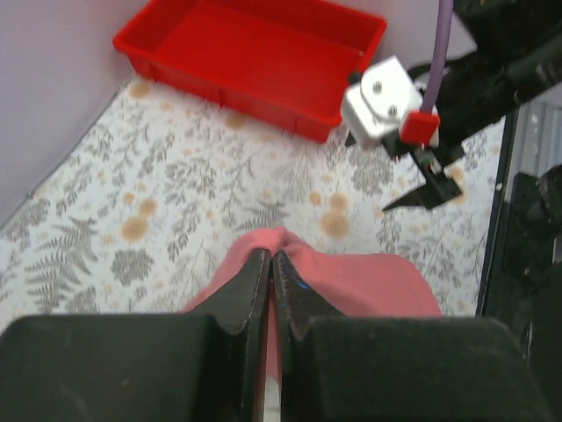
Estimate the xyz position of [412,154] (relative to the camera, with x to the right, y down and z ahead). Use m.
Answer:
(0.108, -0.047, 0.268)

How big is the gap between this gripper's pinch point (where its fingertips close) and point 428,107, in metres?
0.139

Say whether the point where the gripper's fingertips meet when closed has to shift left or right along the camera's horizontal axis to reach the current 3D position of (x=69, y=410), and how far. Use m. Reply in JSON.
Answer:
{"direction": "left", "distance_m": 0.016}

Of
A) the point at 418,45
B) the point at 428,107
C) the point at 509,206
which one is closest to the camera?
the point at 428,107

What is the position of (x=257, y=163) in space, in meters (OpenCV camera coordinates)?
(-0.028, -0.088, 0.597)

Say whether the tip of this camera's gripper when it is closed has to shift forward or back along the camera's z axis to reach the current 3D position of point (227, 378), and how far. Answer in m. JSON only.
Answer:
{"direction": "back", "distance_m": 0.101}

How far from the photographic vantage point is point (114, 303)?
19.15 inches

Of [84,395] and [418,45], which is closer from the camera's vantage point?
[84,395]

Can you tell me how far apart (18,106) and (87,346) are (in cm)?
61.7

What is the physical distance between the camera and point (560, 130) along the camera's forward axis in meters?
0.651

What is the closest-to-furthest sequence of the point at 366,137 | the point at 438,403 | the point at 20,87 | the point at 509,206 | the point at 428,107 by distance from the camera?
the point at 438,403, the point at 428,107, the point at 366,137, the point at 20,87, the point at 509,206

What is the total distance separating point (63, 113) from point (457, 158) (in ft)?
1.973

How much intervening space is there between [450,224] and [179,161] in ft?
1.520

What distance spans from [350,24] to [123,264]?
2.018 ft

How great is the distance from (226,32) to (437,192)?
2.108 ft

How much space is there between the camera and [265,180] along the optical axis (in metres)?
0.582

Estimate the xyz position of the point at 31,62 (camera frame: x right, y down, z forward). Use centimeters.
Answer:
(-35.6, -22.1, 49.8)

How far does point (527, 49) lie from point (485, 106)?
45 millimetres

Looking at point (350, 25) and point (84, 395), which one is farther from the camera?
point (350, 25)

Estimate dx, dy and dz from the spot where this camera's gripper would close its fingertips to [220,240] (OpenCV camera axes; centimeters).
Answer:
(-8.1, 2.2, 38.3)

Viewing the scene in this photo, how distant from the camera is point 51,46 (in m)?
0.519

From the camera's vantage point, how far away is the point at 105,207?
55.2 centimetres

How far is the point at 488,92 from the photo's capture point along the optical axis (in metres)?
0.249

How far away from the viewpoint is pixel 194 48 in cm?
71.1

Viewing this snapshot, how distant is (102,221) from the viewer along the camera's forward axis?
0.541 meters

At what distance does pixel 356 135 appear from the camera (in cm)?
24.9

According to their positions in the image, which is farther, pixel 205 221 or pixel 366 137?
pixel 205 221
